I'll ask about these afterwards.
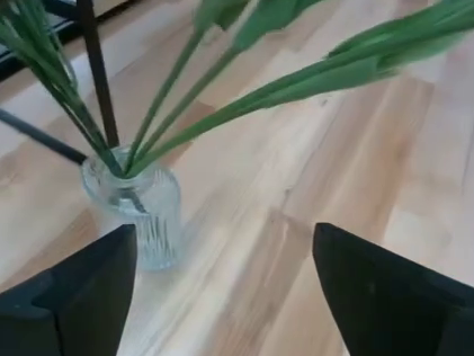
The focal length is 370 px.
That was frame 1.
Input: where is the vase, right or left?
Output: Left.
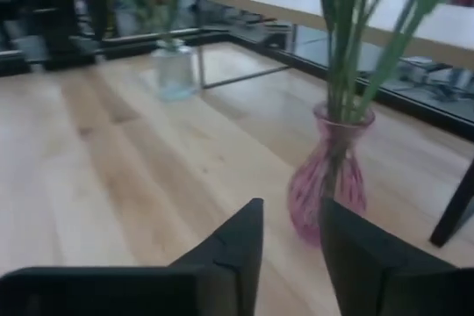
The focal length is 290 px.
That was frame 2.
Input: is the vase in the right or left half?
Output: Right.
